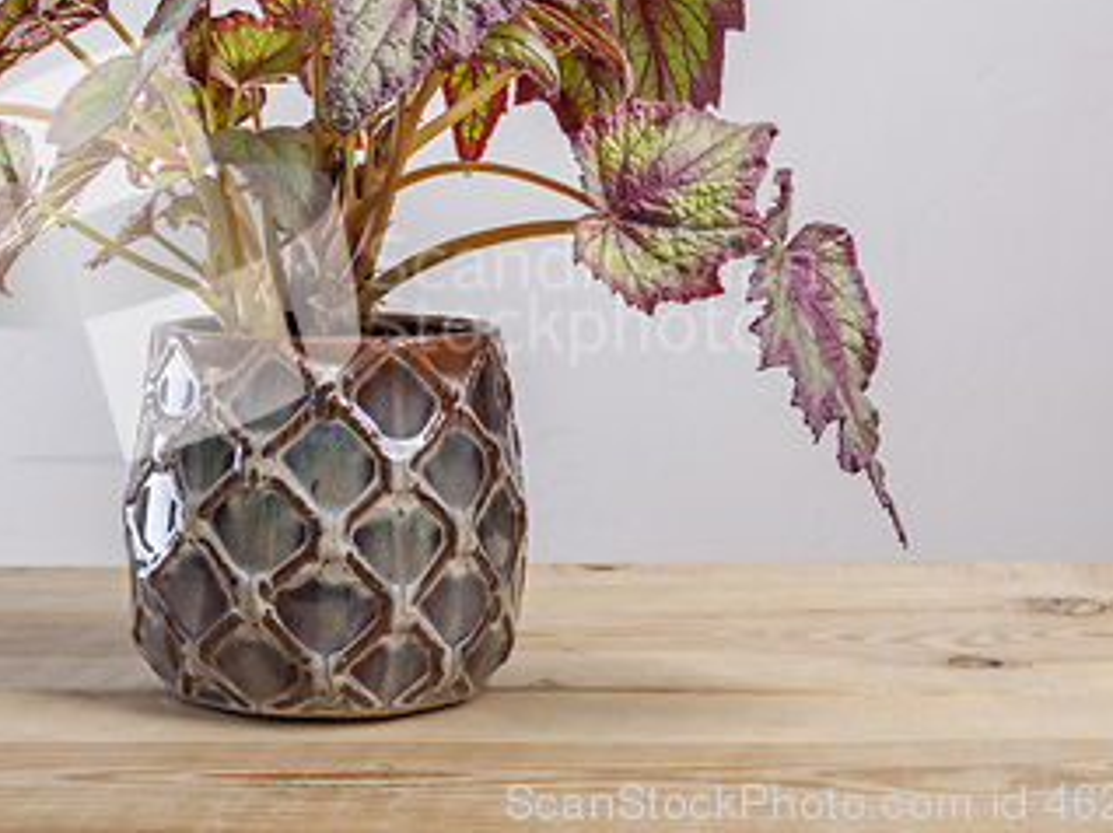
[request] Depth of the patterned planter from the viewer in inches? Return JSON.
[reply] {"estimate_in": 32.1}
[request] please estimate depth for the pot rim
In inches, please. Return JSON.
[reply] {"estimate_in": 32.4}
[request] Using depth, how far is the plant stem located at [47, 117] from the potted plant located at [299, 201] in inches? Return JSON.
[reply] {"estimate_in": 4.1}
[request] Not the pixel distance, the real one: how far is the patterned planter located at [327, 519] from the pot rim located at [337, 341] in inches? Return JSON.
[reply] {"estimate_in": 2.4}
